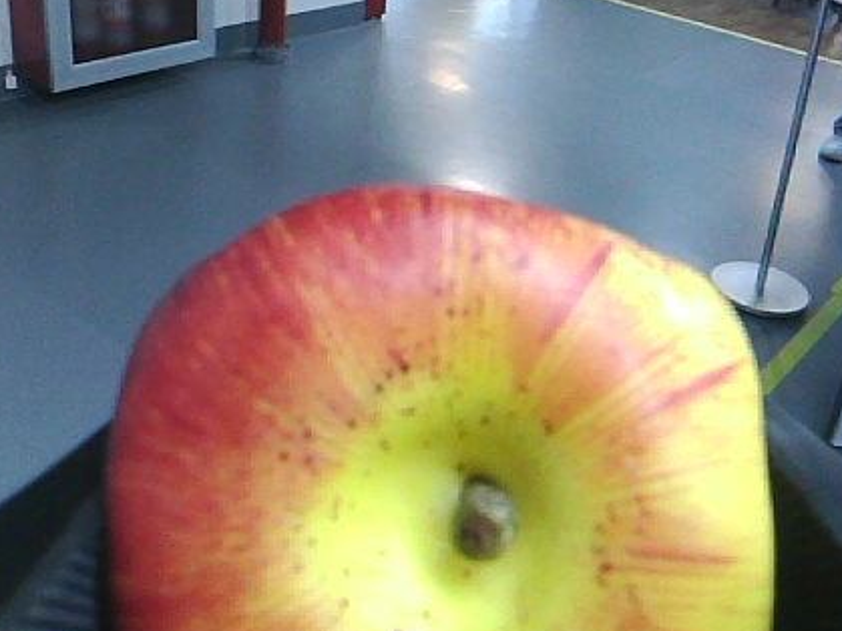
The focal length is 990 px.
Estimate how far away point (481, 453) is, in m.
0.09
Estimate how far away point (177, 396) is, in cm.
9.0
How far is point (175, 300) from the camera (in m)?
0.10
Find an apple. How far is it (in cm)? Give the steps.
Position in the image: (439, 465)
Edge pixels: (109, 456), (764, 456)
Span in pixels = 764 - 109 = 655 px
True span ≈ 6.0 cm
Distance = focal length · true span / span in pixels = 990 · 6.0 / 655 = 9.1 cm
